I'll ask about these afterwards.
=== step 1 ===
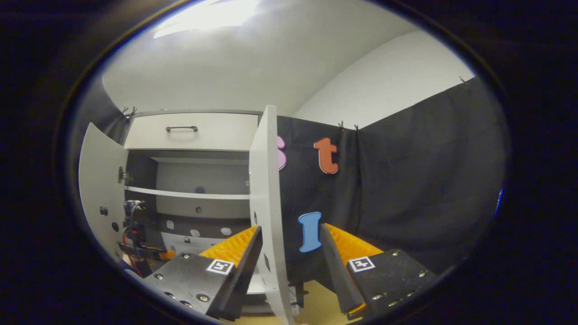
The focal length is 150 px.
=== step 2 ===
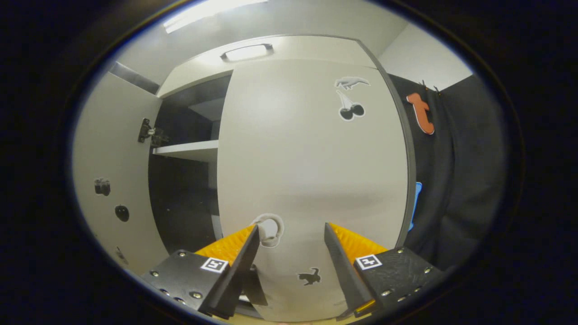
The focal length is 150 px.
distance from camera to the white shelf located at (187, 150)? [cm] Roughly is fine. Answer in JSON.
{"estimate_cm": 23}

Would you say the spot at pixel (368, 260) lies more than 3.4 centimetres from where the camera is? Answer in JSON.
{"estimate": true}

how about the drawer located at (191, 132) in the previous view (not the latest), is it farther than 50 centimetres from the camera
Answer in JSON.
{"estimate": false}

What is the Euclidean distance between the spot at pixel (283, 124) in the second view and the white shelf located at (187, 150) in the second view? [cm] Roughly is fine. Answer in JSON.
{"estimate_cm": 21}

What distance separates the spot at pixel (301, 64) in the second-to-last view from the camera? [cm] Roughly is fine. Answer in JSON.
{"estimate_cm": 137}

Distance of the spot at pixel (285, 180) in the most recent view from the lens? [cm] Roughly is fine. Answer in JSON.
{"estimate_cm": 16}

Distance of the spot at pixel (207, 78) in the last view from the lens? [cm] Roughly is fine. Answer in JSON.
{"estimate_cm": 20}

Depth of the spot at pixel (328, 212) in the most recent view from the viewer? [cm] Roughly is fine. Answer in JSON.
{"estimate_cm": 16}

